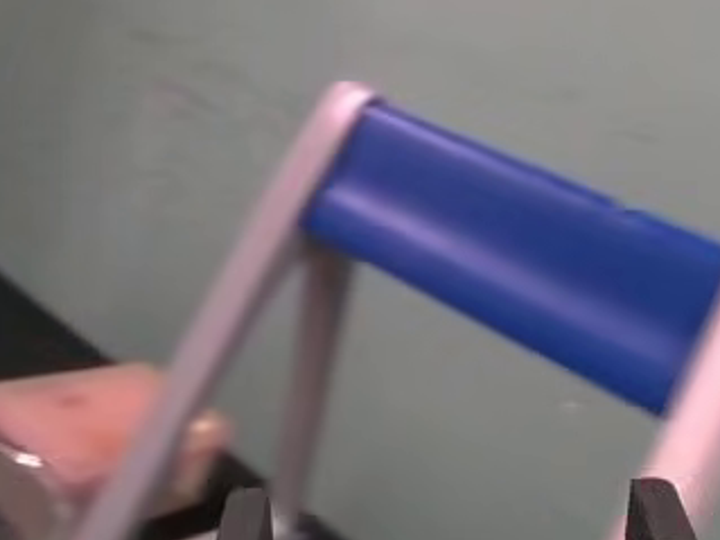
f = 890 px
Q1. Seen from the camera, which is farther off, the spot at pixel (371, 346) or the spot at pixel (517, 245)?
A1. spot at pixel (371, 346)

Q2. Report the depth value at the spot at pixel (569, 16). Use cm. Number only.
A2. 77.1

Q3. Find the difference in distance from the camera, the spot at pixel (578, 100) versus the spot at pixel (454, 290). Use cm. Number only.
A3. 39.6

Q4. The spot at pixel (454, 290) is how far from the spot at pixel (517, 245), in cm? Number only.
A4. 3.2

